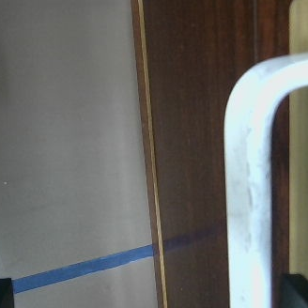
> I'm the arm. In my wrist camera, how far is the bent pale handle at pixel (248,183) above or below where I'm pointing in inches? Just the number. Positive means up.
1.8
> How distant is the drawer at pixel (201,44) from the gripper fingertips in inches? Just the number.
4.2
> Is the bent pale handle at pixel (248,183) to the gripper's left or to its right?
right
